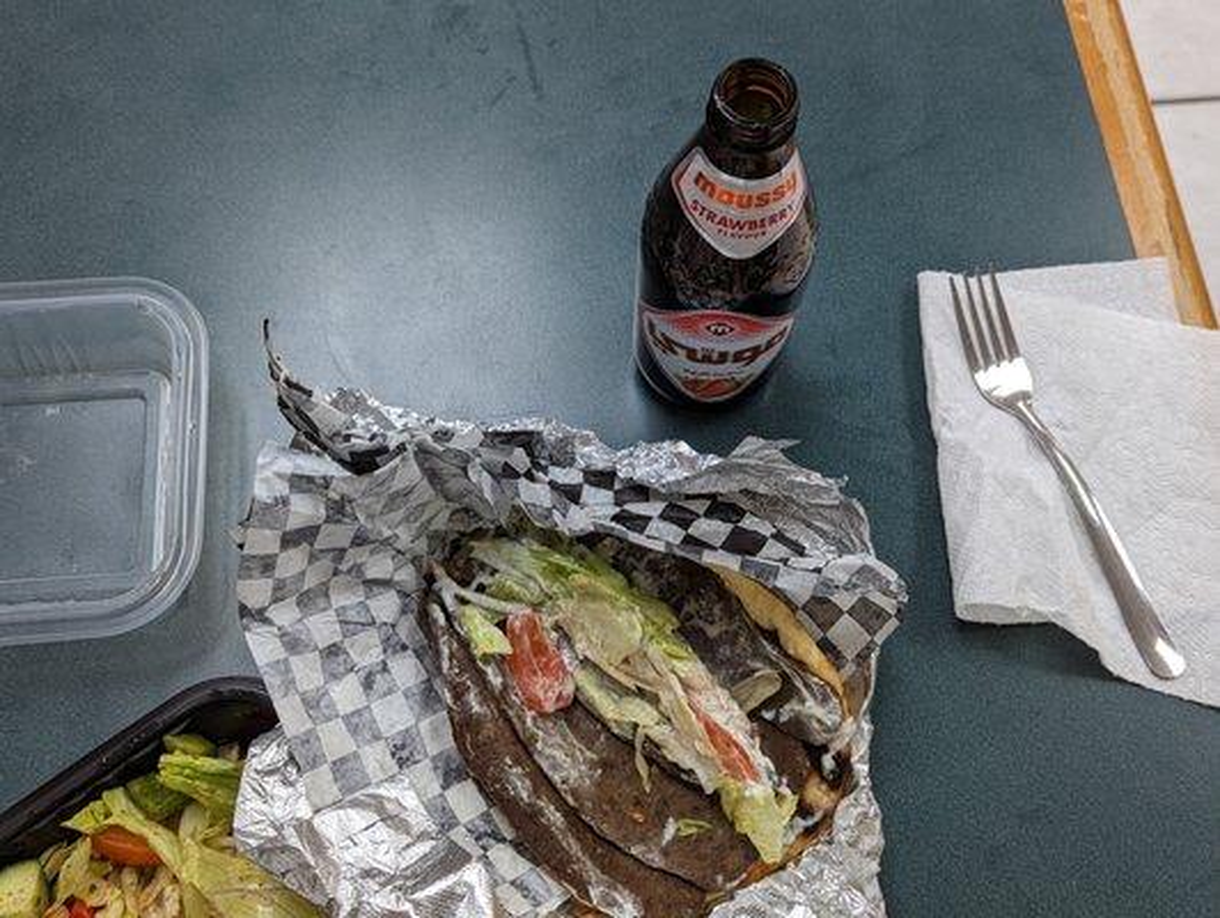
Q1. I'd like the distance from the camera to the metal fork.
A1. ~803 mm

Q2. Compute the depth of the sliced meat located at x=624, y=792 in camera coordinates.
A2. ~706 mm

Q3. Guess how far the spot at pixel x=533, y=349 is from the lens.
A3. ~819 mm

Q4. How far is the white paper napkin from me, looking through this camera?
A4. ~799 mm

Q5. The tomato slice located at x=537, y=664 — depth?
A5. ~718 mm

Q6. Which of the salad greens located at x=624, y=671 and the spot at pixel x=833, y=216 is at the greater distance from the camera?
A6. The spot at pixel x=833, y=216

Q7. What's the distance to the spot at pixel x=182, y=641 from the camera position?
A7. ~759 mm

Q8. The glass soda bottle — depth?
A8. ~693 mm

